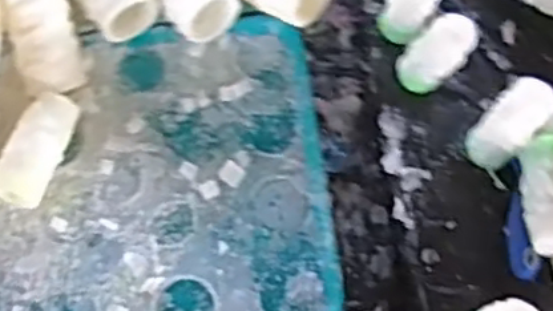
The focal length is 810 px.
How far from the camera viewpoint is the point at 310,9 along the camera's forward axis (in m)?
0.824

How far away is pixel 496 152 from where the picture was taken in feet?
2.478

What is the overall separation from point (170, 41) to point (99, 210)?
0.201m

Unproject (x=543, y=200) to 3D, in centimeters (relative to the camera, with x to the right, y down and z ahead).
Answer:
(23.0, 3.9, 72.5)

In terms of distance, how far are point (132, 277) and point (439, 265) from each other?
11.31 inches

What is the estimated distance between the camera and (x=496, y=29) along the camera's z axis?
2.777 feet

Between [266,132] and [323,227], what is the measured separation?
0.118 m

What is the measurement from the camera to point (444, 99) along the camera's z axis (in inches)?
31.92

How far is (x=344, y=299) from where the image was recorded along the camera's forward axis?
2.549ft

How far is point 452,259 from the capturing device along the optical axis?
2.483 ft

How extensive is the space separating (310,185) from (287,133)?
6.0cm

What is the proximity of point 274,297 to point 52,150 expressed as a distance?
0.255 m

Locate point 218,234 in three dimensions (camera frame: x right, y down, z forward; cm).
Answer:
(-5.7, 7.8, 78.9)

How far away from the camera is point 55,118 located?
2.540ft

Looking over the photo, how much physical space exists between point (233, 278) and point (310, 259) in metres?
0.077

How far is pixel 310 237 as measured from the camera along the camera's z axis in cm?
79.4

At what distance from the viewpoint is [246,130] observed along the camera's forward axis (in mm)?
829

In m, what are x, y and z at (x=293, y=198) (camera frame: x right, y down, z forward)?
(0.015, 0.043, 0.807)
